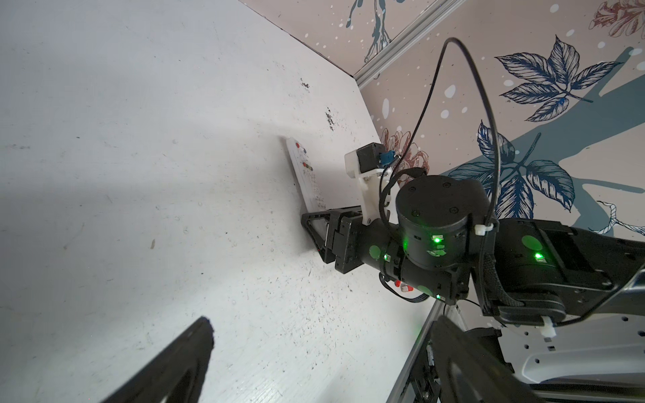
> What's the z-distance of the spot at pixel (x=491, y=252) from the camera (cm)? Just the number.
18.5
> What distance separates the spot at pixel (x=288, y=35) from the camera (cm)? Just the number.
54.9
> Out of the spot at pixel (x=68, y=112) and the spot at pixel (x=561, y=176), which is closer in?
spot at pixel (x=68, y=112)
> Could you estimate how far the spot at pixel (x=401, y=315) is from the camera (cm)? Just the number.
45.7
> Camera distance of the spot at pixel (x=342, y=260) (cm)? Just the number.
26.8
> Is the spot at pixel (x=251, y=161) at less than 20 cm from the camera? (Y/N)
N.
